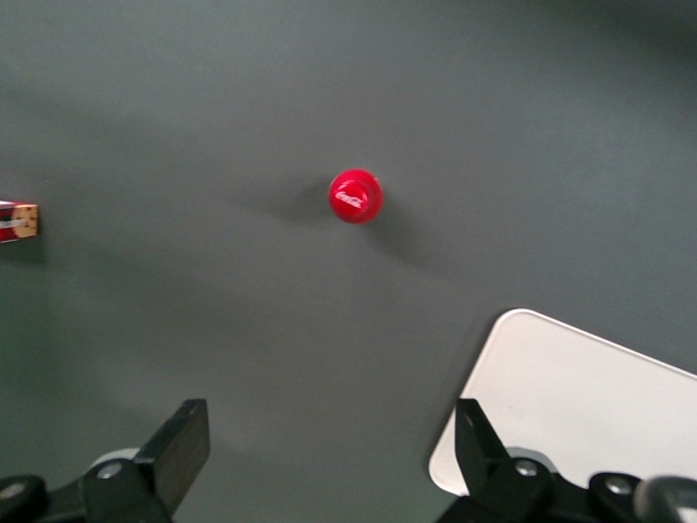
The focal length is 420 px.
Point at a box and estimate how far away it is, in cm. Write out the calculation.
Position in the image: (17, 217)
Opposite edges: (19, 203), (19, 239)
Apparent size = 239 - 203 = 36 px
Real size ≈ 4.4 cm
Depth = focal length · real size / apparent size = 420 · 4.4 / 36 = 51.3 cm
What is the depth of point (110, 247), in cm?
53.6
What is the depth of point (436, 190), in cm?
51.0
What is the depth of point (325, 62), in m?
0.492
